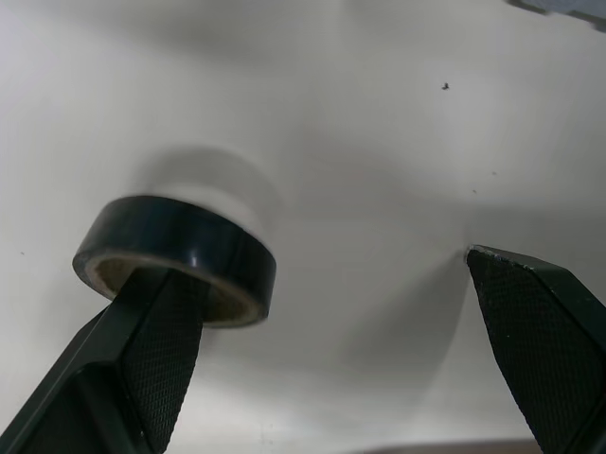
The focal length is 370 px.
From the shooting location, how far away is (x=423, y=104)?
95 millimetres

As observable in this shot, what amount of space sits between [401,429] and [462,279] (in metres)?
0.047

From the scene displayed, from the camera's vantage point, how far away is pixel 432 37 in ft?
0.306

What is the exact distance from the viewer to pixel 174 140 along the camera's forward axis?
9.4cm

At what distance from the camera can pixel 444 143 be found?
3.78 inches

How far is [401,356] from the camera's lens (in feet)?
0.340

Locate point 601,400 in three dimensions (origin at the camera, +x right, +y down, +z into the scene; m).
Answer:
(0.047, 0.027, 0.057)

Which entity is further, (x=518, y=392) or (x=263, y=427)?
(x=263, y=427)

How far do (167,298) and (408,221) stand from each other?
0.063 meters

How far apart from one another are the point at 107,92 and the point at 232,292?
6.3 cm

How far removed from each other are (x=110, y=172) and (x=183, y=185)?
0.020 metres

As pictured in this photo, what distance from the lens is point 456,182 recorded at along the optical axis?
0.098 metres

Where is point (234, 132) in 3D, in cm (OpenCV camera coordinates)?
(-1.7, -2.4, 9.4)

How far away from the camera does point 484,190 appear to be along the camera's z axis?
3.87 inches

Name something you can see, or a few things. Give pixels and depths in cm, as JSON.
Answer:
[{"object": "tape roll", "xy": [193, 248], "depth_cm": 7.1}]

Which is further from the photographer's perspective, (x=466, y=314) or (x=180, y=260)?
(x=466, y=314)

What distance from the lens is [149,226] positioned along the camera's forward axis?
0.232 ft
